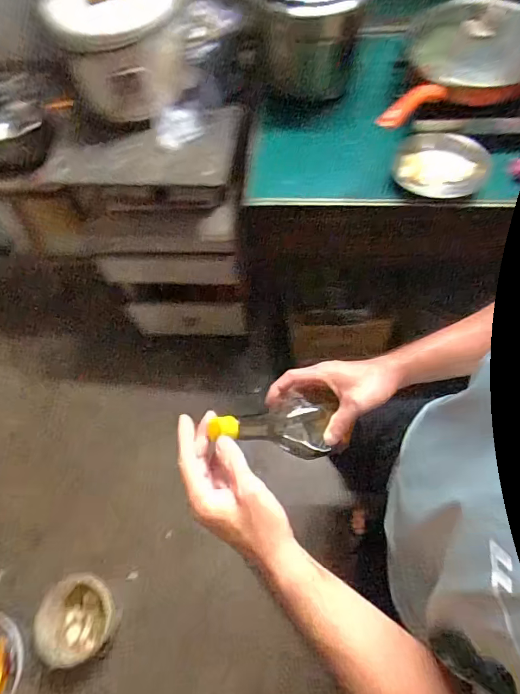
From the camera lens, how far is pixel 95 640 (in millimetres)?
1354

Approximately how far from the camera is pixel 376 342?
4.662ft

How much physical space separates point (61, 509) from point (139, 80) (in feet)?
4.356

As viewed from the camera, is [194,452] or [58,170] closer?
[194,452]

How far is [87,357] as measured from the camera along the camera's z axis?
5.497ft

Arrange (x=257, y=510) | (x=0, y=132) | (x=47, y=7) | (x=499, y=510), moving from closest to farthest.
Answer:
(x=499, y=510) < (x=257, y=510) < (x=47, y=7) < (x=0, y=132)

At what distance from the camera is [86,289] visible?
1.526 metres

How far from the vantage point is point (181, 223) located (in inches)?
48.77

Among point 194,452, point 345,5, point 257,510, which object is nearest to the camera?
point 257,510

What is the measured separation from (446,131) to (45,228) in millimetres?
1241

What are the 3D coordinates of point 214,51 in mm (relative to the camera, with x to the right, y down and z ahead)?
(-108, -703, 1022)

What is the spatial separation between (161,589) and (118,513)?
29.4 centimetres

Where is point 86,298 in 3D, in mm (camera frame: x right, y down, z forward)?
(-625, -175, 1547)

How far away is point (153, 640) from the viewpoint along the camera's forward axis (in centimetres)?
138.8

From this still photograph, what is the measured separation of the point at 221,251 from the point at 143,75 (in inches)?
18.46

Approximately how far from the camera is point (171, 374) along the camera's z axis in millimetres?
1729

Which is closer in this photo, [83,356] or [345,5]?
[345,5]

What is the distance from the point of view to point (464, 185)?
0.911 meters

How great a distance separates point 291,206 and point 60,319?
1.136 meters

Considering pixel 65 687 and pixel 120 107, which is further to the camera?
pixel 65 687

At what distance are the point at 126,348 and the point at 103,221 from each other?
0.520 m

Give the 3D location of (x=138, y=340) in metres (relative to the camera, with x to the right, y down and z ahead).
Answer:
(-0.464, -0.024, 1.632)

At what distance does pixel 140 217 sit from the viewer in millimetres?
1249
